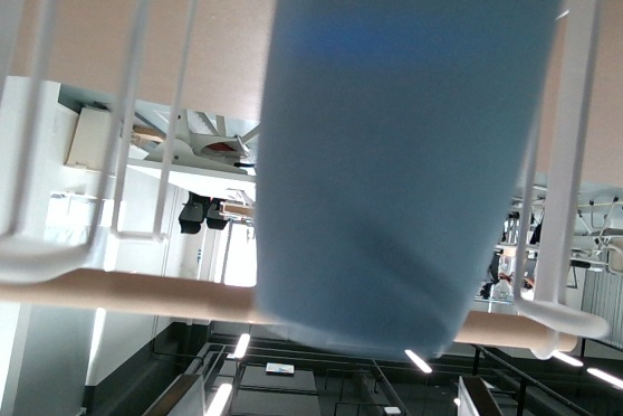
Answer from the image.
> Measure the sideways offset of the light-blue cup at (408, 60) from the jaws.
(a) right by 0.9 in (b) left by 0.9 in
(a) right by 0.9 in
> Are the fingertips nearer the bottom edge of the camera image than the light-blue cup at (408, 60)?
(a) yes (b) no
(a) yes
